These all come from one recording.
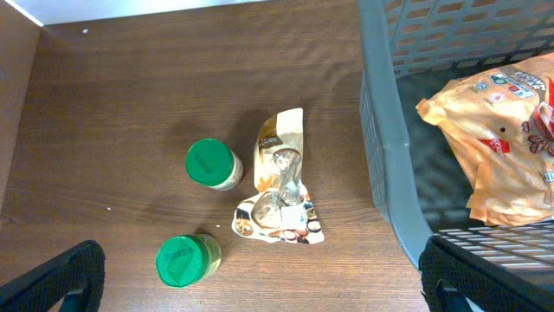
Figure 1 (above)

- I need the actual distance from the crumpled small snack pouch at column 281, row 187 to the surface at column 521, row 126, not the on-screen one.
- 305 mm
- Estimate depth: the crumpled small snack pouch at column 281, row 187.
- 411 mm
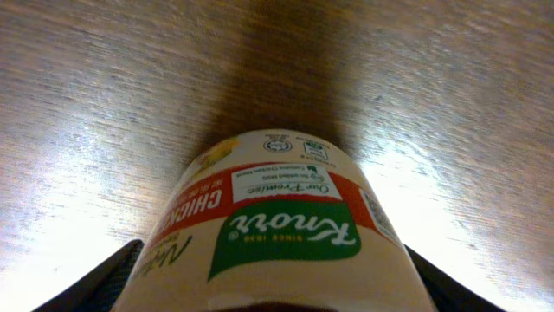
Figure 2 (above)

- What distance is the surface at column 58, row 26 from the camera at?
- 72 mm
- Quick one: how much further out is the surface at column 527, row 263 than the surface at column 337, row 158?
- 59 mm
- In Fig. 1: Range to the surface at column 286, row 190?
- 413 mm
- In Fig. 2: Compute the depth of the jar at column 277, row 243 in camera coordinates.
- 55 mm
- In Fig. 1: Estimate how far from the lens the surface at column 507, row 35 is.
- 383 mm
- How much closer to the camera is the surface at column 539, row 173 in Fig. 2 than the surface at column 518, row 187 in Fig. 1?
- 220 mm
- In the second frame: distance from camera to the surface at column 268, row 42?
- 75 mm
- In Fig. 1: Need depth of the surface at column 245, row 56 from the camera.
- 527 mm
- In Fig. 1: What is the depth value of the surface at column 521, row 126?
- 329 mm
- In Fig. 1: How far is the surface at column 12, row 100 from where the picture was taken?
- 555 mm
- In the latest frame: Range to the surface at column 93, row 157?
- 98 mm
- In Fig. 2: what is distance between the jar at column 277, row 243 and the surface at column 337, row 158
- 37 mm
